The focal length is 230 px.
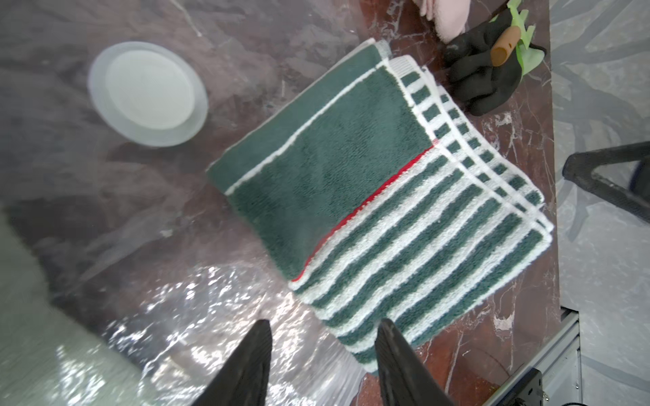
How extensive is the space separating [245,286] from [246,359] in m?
0.099

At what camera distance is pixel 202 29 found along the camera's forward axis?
0.150 metres

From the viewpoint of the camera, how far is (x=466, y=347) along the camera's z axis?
0.980ft

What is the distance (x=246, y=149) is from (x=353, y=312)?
122mm

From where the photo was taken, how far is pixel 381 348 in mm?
88

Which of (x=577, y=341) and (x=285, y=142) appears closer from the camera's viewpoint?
(x=285, y=142)

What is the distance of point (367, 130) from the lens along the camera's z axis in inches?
6.48

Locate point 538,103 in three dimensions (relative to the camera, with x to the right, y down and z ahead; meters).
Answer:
(0.381, -0.163, 0.401)

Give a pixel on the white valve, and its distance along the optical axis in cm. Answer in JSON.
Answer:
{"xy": [148, 93], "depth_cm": 12.3}

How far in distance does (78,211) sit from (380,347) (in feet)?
0.543

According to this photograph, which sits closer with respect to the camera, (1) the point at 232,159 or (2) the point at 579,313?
(1) the point at 232,159

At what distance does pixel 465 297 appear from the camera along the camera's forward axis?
0.155 meters

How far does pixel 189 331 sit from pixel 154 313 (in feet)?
0.079

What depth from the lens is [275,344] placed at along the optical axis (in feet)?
0.574

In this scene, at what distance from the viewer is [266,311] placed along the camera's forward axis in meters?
0.172

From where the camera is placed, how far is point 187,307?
0.483 ft

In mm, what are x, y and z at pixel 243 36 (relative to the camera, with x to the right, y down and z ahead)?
(-57, -111, 162)

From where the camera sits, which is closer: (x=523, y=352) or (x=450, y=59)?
(x=450, y=59)
